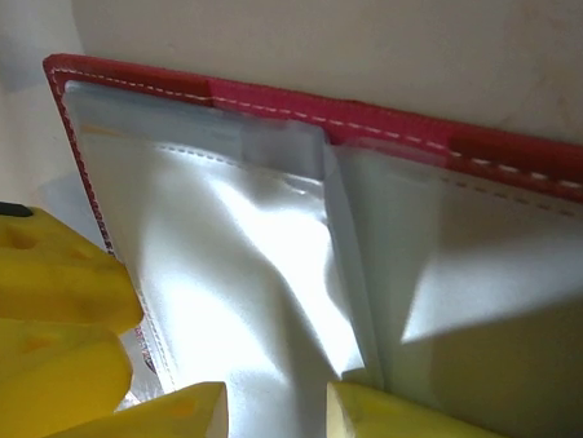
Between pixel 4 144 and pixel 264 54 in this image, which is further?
pixel 4 144

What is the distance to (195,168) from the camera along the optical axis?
0.09 meters

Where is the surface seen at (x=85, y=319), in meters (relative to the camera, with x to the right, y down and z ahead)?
(-0.047, 0.023, 0.113)

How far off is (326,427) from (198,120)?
2.45 inches

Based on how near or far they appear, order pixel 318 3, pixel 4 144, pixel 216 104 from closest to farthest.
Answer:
pixel 318 3 → pixel 216 104 → pixel 4 144

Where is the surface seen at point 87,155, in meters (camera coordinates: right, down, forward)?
(-0.046, -0.014, 0.112)

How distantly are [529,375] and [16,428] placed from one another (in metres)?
0.07

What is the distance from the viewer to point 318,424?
99 mm

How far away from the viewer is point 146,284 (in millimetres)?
121

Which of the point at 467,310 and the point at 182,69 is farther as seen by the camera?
the point at 182,69

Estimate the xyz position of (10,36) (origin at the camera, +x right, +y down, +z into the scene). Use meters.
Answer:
(-0.081, -0.053, 0.143)

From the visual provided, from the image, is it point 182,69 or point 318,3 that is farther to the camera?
point 182,69

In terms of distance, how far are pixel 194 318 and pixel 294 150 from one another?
2.26 inches

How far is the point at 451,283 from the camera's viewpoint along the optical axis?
0.07 m

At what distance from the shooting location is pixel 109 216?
120 millimetres

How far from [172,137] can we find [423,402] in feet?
0.20

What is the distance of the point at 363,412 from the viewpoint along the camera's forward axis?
0.08 metres

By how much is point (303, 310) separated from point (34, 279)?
6.2cm

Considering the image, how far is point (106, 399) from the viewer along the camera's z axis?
0.09m

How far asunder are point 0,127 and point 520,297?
20.1 centimetres

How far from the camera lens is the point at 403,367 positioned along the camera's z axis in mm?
78

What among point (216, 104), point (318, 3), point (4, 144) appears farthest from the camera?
point (4, 144)

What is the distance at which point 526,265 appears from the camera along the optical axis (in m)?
0.06
